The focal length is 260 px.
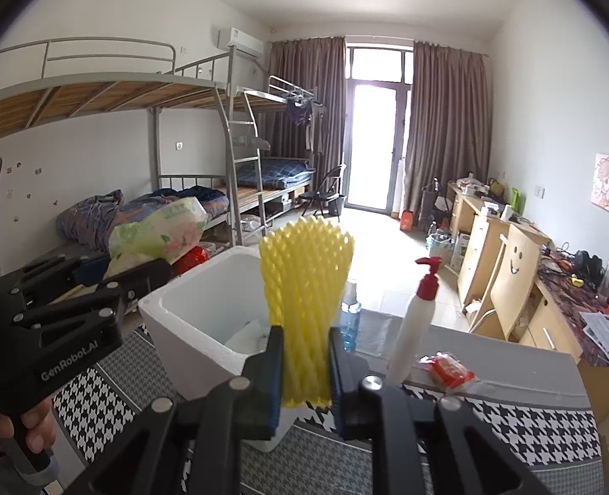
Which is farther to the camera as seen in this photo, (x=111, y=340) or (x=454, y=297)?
(x=454, y=297)

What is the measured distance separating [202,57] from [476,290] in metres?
3.617

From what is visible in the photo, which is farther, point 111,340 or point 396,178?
point 396,178

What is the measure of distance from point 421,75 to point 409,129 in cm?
86.4

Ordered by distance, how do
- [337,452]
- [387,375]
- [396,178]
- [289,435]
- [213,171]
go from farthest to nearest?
[396,178] → [213,171] → [387,375] → [289,435] → [337,452]

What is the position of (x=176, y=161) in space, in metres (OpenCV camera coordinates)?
(-1.384, -0.960, 2.477)

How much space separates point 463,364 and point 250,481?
379 millimetres

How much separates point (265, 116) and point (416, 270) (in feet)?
10.454

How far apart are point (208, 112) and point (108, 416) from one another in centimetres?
325.1

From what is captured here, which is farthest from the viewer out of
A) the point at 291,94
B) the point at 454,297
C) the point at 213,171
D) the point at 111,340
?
the point at 213,171

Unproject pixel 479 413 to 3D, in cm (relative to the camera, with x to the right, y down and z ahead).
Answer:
(26.1, 23.8, 25.7)

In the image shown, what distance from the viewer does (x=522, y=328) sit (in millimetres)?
719

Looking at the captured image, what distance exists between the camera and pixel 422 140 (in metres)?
3.041

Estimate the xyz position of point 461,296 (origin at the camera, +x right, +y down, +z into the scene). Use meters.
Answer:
(1.228, 0.363, 1.734)

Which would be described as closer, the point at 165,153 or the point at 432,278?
the point at 432,278

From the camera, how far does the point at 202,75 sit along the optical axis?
2.345 metres

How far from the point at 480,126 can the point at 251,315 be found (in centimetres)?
377.0

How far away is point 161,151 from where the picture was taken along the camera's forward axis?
2237mm

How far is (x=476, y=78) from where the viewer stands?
2384mm

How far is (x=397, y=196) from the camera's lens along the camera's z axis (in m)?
3.591

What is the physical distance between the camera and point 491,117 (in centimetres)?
250.6

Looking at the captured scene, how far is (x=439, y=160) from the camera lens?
120.06 inches

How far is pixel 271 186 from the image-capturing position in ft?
9.925
